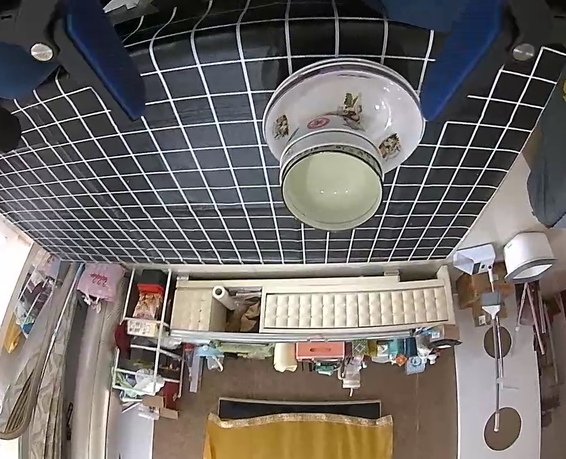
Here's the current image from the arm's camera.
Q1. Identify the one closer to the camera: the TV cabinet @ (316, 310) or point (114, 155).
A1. Point (114, 155)

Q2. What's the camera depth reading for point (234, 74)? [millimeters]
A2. 334 mm

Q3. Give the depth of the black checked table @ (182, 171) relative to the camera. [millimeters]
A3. 493 mm

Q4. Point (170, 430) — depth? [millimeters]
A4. 1879 mm

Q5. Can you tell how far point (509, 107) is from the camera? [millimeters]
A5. 334 mm

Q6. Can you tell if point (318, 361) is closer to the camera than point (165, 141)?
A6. No

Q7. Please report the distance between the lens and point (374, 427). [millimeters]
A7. 1680 mm

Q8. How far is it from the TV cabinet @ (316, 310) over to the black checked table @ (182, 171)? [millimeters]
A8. 1499 mm

